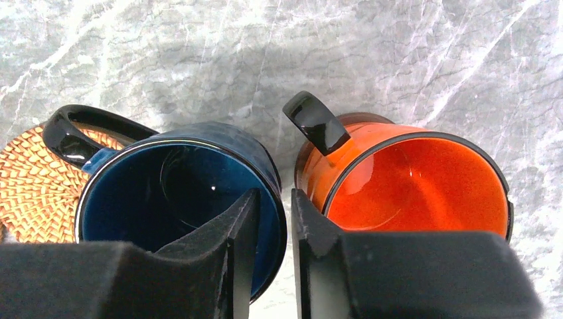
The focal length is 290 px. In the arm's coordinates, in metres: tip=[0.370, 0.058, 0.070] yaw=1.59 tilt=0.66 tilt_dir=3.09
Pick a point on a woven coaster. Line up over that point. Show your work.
Woven coaster: pixel (34, 180)
Spot straight below the gripper: (275, 194)
Error right in the image ≈ -0.165 m
Error up in the image ≈ -0.006 m (as if seen from straight overhead; perspective puts the point's pixel above the landing spot)
Image right, in the arm's axes = (cos(yaw), sin(yaw)) = (cos(1.59), sin(1.59)) = (-0.019, 1.000)
Image up, in the arm's axes = (-sin(yaw), cos(yaw)) = (-1.000, -0.019)
Move = error right * image right + error up * image up = -0.165 * (-0.019, 1.000) + (-0.006) * (-1.000, -0.019) = (0.009, -0.165) m
Target = tip + move = (0.370, 0.058) + (0.009, -0.165) = (0.379, -0.107) m
Length of the move = sqrt(0.009^2 + (-0.165)^2) = 0.165 m
Lined up already (within 0.02 m)? 0.165 >= 0.02, so no
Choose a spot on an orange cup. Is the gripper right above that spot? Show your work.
Orange cup: pixel (419, 180)
Spot straight below the gripper: (275, 194)
Error right in the image ≈ 0.094 m
Error up in the image ≈ -0.005 m (as if seen from straight overhead; perspective puts the point's pixel above the landing spot)
Image right, in the arm's axes = (cos(yaw), sin(yaw)) = (cos(1.59), sin(1.59)) = (-0.019, 1.000)
Image up, in the arm's axes = (-sin(yaw), cos(yaw)) = (-1.000, -0.019)
Move = error right * image right + error up * image up = 0.094 * (-0.019, 1.000) + (-0.005) * (-1.000, -0.019) = (0.003, 0.094) m
Target = tip + move = (0.370, 0.058) + (0.003, 0.094) = (0.373, 0.152) m
Length of the move = sqrt(0.003^2 + 0.094^2) = 0.094 m
Lined up (within 0.02 m)? 0.094 >= 0.02, so no
